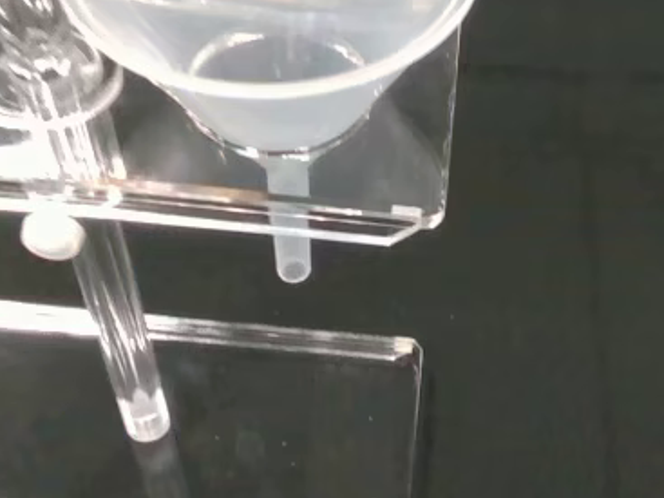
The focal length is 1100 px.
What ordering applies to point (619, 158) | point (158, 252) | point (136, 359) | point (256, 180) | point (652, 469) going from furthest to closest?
point (619, 158), point (158, 252), point (652, 469), point (136, 359), point (256, 180)

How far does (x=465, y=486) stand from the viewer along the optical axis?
1.330ft

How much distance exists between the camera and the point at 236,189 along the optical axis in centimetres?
25.3

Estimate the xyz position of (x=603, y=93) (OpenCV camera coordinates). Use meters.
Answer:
(0.133, -0.077, 0.536)

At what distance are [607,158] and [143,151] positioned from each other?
302 mm

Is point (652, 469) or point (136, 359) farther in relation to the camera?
point (652, 469)

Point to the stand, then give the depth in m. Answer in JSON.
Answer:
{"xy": [377, 205], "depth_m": 0.248}

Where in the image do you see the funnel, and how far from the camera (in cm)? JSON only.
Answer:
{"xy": [266, 4], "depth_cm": 27.2}

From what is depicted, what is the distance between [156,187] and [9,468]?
0.642 feet

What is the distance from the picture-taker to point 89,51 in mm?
272

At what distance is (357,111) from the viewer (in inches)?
9.59

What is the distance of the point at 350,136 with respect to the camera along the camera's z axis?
0.260 m

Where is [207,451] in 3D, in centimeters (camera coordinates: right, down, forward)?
(-4.6, 7.5, 41.3)

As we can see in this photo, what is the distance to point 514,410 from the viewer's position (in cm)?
42.5

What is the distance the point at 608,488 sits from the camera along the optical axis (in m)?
0.404

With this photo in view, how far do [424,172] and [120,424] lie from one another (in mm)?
212

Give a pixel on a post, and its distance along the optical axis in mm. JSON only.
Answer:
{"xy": [33, 31], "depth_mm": 264}

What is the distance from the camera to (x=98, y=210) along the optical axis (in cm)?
25.8

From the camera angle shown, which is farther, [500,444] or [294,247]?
[500,444]

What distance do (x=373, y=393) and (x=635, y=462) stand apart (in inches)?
4.07
